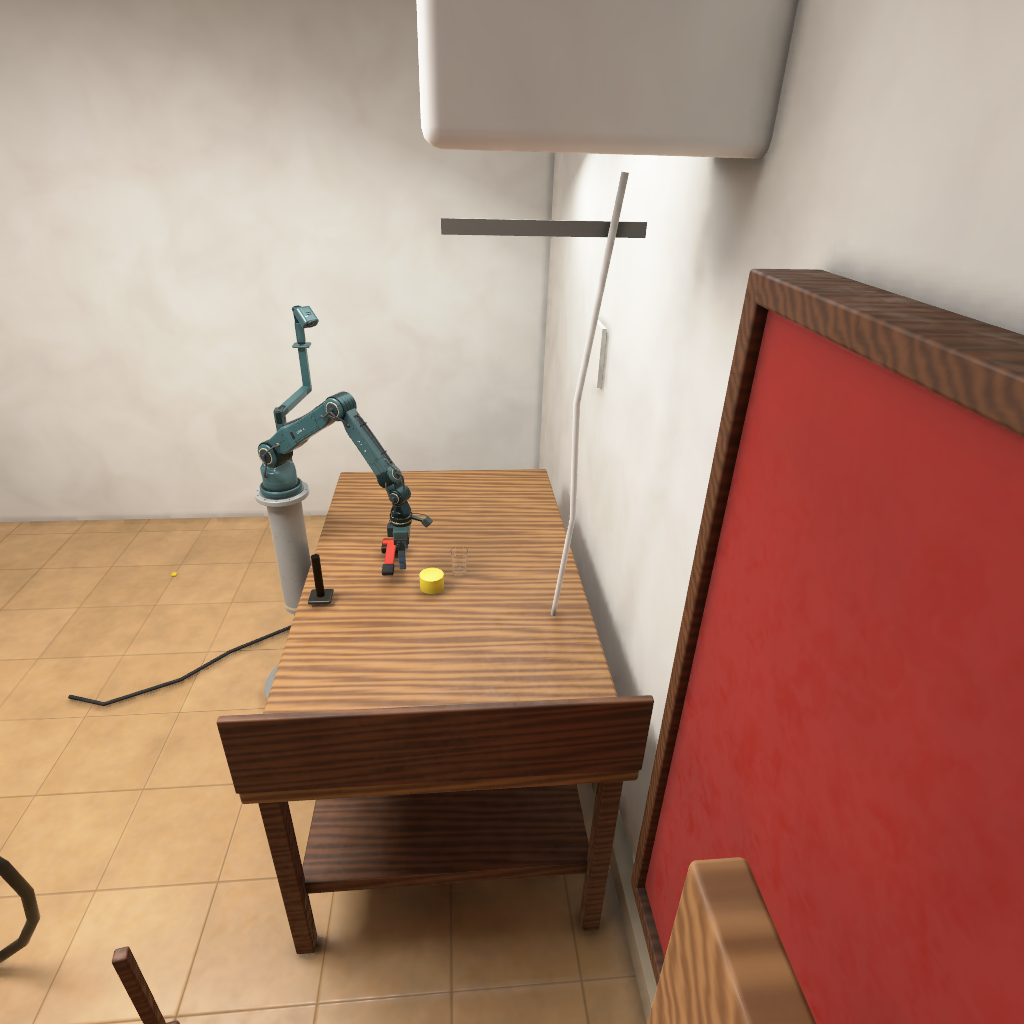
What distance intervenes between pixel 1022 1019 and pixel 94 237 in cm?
388.8

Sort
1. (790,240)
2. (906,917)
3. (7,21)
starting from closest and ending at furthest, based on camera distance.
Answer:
(906,917)
(790,240)
(7,21)

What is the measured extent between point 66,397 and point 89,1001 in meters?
2.858

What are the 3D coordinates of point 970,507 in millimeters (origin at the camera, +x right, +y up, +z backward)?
(381, 4, -537)

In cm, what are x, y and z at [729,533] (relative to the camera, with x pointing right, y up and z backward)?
(33.9, -3.4, -100.7)

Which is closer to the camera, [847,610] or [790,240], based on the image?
[847,610]

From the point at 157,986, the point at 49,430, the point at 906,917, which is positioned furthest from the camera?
the point at 49,430

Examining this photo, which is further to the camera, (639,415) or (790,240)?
(639,415)

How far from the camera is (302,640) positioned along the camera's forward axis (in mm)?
1836

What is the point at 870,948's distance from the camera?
681mm

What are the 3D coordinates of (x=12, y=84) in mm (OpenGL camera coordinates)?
(-2133, 1825, -2757)

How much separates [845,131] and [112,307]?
11.299 ft

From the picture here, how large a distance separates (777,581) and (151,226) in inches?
131.89

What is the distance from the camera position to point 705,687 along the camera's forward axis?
3.666 feet

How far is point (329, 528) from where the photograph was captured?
7.797 feet

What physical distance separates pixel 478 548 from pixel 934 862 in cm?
178.0

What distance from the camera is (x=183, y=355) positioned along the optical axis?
3.368 m

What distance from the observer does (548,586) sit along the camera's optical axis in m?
2.095

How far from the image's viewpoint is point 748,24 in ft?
3.123

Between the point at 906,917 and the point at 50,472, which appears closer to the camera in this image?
the point at 906,917

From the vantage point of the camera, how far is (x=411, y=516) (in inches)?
78.57

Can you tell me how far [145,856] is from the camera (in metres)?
2.015

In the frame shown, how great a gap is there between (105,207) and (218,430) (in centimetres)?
115.5
